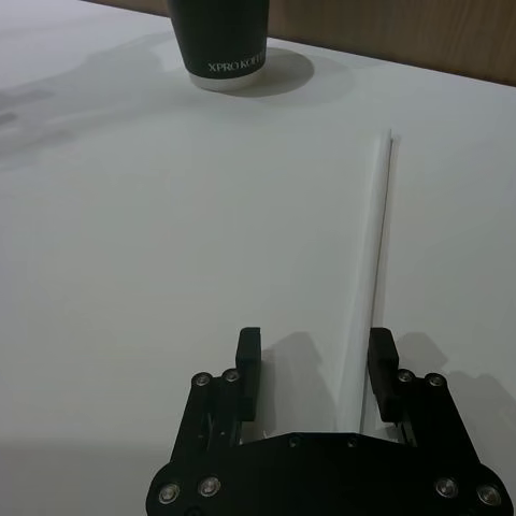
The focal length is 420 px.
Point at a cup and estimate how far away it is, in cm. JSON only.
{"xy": [220, 34], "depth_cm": 29.9}
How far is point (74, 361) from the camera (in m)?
0.183
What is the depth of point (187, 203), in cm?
25.1
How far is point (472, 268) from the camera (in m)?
0.219
